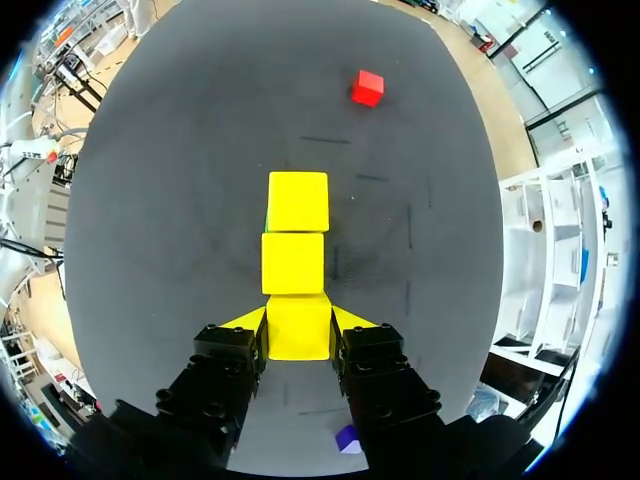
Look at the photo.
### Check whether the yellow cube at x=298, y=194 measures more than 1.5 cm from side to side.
yes

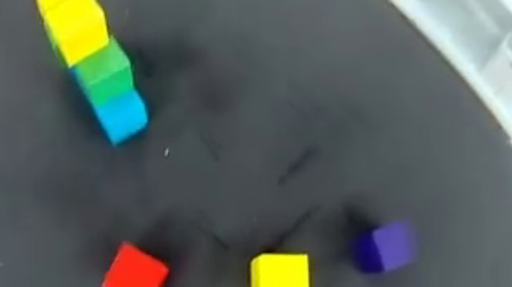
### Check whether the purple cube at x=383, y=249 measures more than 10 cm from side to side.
no

